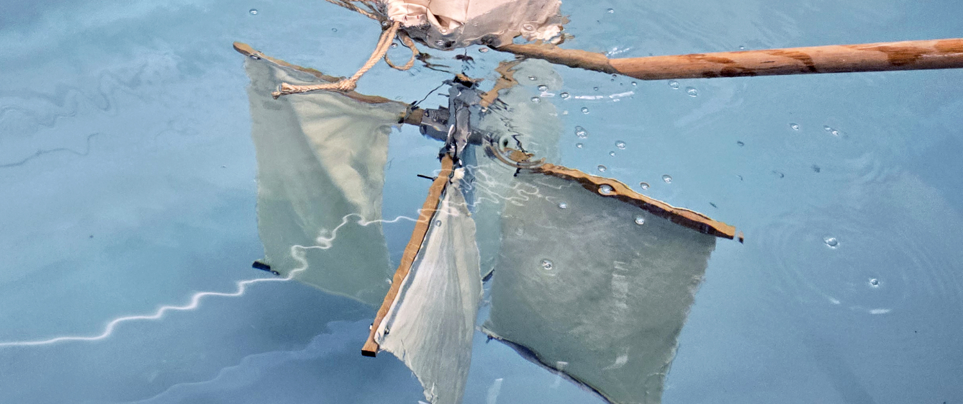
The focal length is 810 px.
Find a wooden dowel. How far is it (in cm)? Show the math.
Pixel: (409, 251)
Edge pixels: (365, 355), (450, 157)
Apparent size = √((450 − 365)² + (355 − 157)²) = 215 px
Actual size ≈ 25.0 cm
Distance = focal length × actual size / apparent size = 810 × 25.0 / 215 = 94.2 cm
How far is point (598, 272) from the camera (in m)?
1.05
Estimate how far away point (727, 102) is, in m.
1.33
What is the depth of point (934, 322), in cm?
118.2
